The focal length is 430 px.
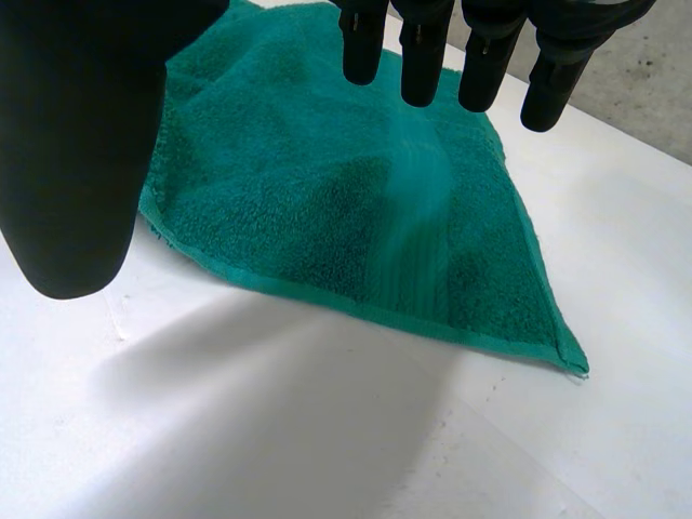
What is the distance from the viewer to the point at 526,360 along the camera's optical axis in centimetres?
18.9

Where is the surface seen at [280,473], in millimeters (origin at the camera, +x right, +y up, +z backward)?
(-18, -65, -127)

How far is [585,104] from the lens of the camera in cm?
56.5

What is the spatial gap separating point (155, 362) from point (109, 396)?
0.054ft

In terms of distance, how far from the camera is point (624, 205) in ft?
1.152

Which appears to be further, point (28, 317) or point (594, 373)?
point (594, 373)

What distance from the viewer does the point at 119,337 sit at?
14.5cm

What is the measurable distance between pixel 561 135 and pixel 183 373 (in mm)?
458

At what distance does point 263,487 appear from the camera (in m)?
0.123

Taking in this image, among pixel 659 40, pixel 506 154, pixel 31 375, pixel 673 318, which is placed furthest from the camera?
pixel 659 40

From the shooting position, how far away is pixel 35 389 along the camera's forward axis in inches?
4.96

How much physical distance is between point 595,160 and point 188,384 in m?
0.437

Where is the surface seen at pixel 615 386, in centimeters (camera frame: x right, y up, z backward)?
(12.5, -6.0, -19.3)

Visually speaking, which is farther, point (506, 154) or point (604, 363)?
point (506, 154)

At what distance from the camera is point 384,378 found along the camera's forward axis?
16.1 cm

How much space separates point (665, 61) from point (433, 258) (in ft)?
1.640

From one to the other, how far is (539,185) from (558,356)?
0.602ft

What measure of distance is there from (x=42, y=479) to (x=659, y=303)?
0.307 m

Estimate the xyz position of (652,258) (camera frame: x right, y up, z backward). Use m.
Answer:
(0.215, -0.002, -0.293)

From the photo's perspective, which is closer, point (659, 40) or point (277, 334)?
point (277, 334)

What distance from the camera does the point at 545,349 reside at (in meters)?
0.194

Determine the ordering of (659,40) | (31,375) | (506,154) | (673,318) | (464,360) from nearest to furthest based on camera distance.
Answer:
(31,375), (464,360), (673,318), (506,154), (659,40)

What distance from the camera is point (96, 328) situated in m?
0.145
